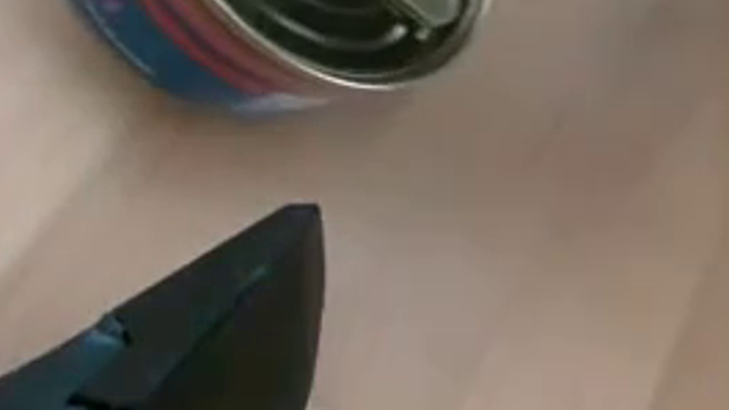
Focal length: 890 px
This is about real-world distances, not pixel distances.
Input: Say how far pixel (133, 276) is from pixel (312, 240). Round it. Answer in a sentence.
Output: Pixel (312, 240) lies at a distance from pixel (133, 276) of about 4 inches.
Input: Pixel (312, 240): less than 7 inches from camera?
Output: Yes.
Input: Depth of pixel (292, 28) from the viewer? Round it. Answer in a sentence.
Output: Pixel (292, 28) is at a depth of 6 inches.
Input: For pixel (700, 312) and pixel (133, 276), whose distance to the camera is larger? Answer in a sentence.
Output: Between pixel (700, 312) and pixel (133, 276), the more distant from the lens is pixel (700, 312).
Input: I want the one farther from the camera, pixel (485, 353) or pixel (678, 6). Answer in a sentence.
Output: Between pixel (485, 353) and pixel (678, 6), the greater distance from the camera belongs to pixel (678, 6).
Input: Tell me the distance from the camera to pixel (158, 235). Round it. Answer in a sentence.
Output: Measured from the camera, pixel (158, 235) is 8 inches away.
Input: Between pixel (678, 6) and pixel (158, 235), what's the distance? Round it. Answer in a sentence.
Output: The estimated distance from pixel (158, 235) to pixel (678, 6) is 7 inches.
